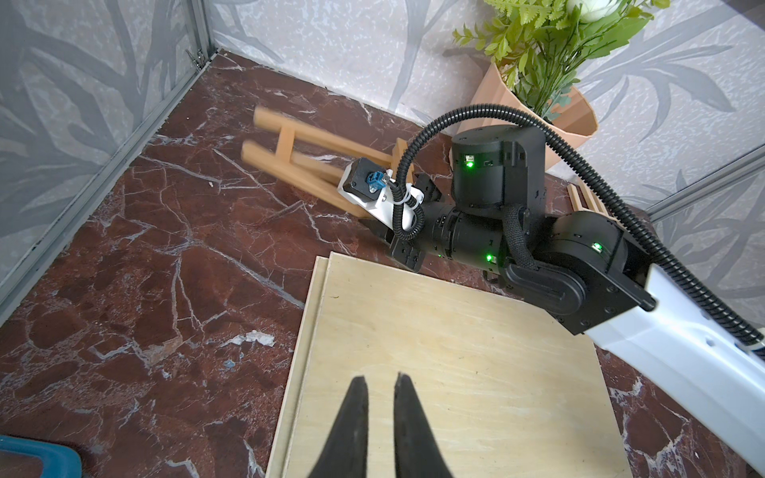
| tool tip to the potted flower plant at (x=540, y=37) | 17.2 inches |
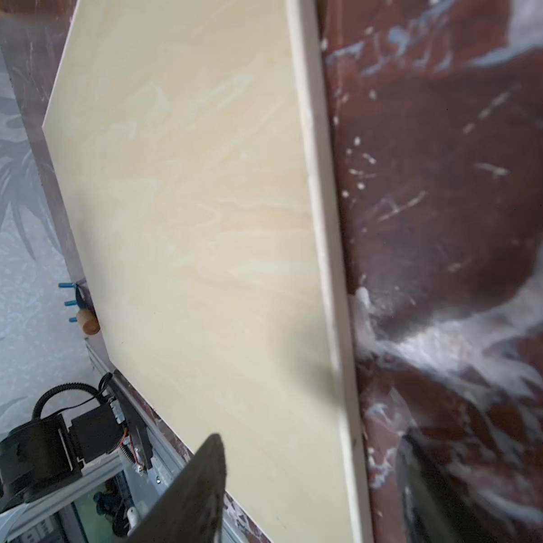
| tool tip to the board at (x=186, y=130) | 5.0 inches |
